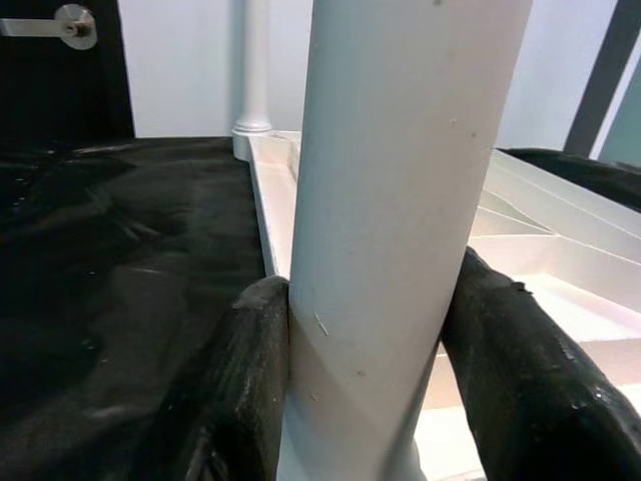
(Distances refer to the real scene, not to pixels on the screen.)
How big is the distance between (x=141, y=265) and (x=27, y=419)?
134mm

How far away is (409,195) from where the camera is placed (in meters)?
0.070

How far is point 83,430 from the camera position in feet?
0.590

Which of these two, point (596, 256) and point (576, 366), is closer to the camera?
point (576, 366)

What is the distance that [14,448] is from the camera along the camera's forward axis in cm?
17.0

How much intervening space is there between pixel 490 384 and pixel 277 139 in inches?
19.18

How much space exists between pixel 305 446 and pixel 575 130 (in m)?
0.877

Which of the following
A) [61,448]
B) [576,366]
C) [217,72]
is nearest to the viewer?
[576,366]

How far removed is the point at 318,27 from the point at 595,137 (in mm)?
864

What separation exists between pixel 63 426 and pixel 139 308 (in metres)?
0.085

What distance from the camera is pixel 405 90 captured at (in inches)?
2.53

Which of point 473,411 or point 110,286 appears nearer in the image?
point 473,411

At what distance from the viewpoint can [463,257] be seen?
86 mm

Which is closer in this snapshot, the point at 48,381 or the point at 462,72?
the point at 462,72

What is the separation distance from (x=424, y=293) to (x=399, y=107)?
34mm

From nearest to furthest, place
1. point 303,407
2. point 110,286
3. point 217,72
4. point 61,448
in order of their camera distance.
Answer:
1. point 303,407
2. point 61,448
3. point 110,286
4. point 217,72

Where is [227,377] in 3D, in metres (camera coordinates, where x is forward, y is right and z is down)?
(0.062, -0.015, 0.021)

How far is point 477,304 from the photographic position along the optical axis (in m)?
0.075

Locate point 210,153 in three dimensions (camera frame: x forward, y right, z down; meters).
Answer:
(0.558, -0.157, -0.120)

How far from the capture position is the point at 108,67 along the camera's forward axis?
54.7cm

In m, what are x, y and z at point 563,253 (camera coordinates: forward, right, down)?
(0.306, 0.181, 0.009)

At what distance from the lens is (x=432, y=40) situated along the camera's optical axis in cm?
6.2

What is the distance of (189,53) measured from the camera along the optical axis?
56.5 cm
